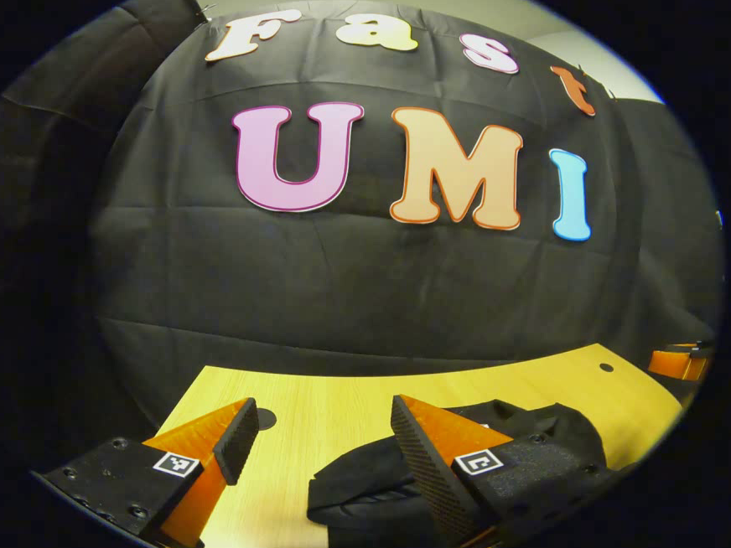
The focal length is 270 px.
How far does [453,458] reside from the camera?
7.2cm

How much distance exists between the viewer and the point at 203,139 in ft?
1.55

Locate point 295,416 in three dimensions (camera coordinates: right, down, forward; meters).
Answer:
(-0.090, 0.227, 0.311)

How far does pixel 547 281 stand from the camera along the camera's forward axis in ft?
1.91

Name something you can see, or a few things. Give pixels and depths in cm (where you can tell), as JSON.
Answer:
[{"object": "yellow wooden table", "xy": [334, 406], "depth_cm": 34.6}, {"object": "black garment", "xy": [368, 494]}]

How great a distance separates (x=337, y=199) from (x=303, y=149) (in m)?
0.15

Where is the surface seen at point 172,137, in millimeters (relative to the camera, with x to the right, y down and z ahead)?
(-473, -405, 456)

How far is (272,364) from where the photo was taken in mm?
554

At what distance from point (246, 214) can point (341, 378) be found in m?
0.42

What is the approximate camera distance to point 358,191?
1.729 ft

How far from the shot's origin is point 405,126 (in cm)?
48.3

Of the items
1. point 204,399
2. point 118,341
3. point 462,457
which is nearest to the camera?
point 462,457

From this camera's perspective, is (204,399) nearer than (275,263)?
Yes

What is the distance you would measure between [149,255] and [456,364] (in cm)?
82.1

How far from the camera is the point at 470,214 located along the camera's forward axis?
1.807 feet

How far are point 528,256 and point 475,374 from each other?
345 millimetres

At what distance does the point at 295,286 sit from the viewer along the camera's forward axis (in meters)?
0.55

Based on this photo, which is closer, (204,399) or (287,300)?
(204,399)
